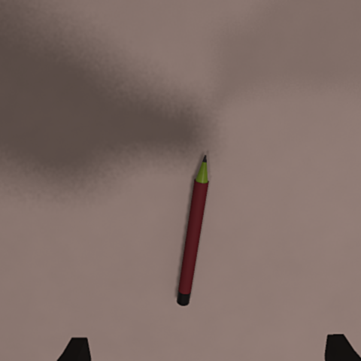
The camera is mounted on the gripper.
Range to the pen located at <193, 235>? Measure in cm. 24.4 cm
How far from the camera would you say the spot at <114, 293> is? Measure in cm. 27.5 cm
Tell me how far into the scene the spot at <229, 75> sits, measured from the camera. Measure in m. 0.217 m
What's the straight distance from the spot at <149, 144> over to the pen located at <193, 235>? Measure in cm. 6.5 cm
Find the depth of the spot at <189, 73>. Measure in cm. 21.8 cm
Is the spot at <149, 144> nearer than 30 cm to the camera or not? yes
